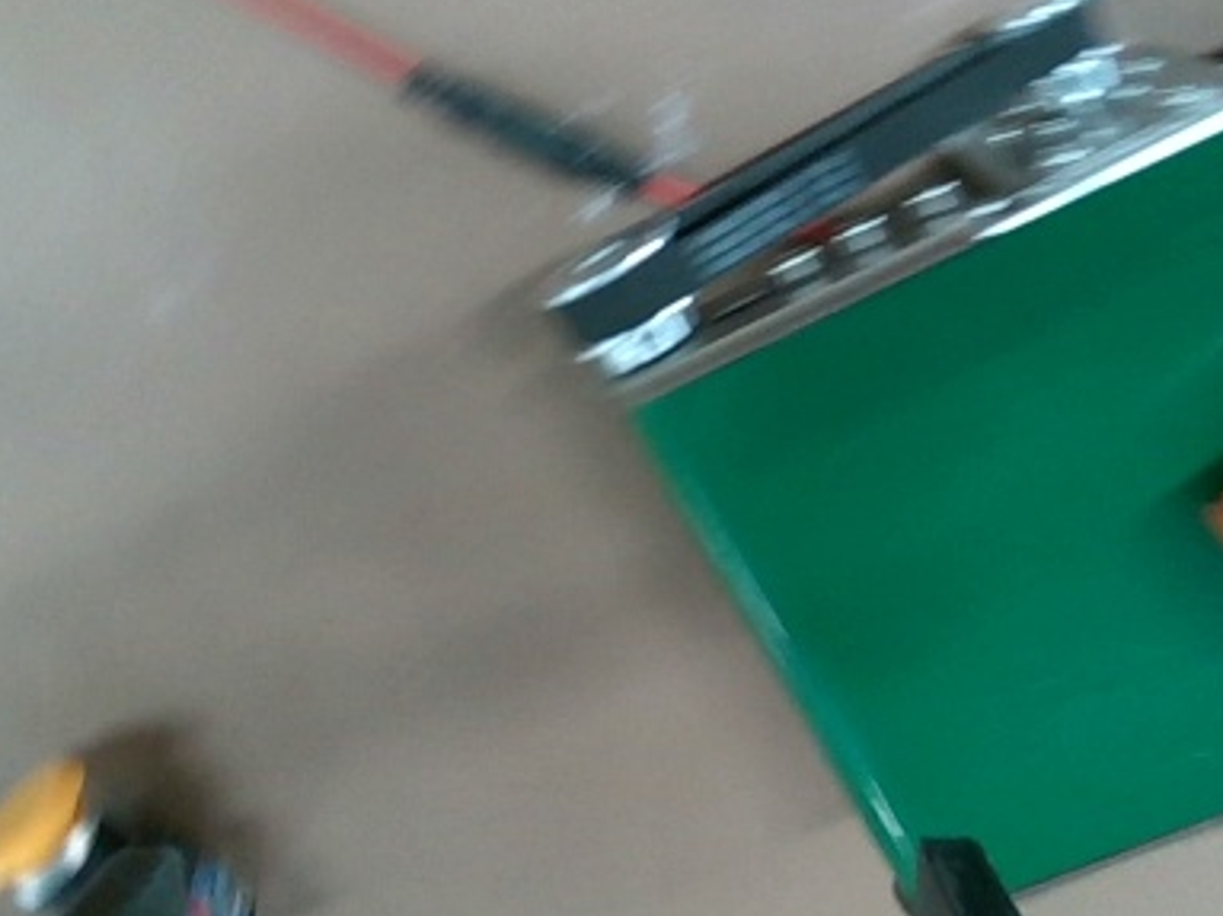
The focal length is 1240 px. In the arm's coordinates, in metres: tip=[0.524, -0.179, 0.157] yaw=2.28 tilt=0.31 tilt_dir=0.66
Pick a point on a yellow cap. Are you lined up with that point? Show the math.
Yellow cap: pixel (27, 831)
Spot straight below the gripper: (603, 400)
Gap right in the picture ~ -0.158 m
Gap up in the picture ~ -0.110 m
Picture right, in the arm's axes = (cos(yaw), sin(yaw)) = (cos(2.28), sin(2.28)) = (-0.651, 0.759)
Picture up, in the arm's axes = (-sin(yaw), cos(yaw)) = (-0.759, -0.651)
Move = gap right * picture right + gap up * picture up = -0.158 * (-0.651, 0.759) + (-0.110) * (-0.759, -0.651) = (0.186, -0.048) m
Goal = tip + move = (0.524, -0.179) + (0.186, -0.048) = (0.710, -0.227) m
Length of the move = sqrt(0.186**2 + (-0.048)**2) = 0.192 m
Lined up (within 0.02 m)? 0.192 >= 0.02, so no
